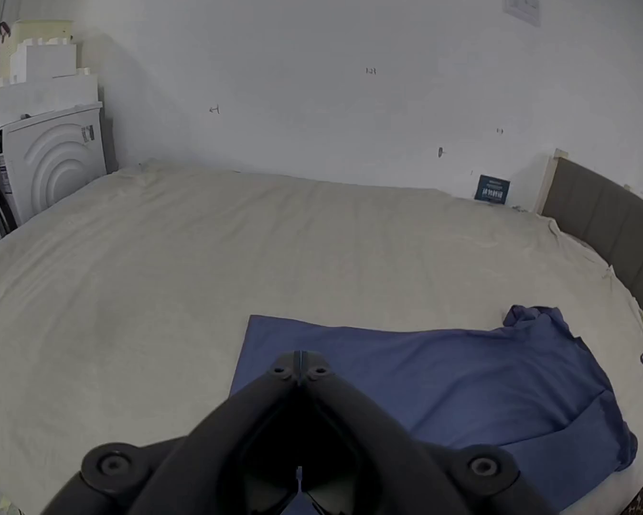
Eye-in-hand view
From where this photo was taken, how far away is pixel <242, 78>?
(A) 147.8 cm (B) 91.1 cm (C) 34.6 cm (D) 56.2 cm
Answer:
B
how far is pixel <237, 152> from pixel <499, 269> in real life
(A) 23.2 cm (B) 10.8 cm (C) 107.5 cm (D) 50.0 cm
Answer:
C
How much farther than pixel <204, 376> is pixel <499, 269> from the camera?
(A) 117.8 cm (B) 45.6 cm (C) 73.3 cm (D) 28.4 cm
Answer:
D
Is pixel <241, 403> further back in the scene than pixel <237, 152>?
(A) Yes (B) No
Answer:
B
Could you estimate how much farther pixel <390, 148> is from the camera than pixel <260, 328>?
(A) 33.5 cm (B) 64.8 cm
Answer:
B
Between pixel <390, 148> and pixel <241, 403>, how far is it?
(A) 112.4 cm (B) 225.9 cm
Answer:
A
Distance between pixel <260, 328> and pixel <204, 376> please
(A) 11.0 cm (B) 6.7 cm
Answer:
A
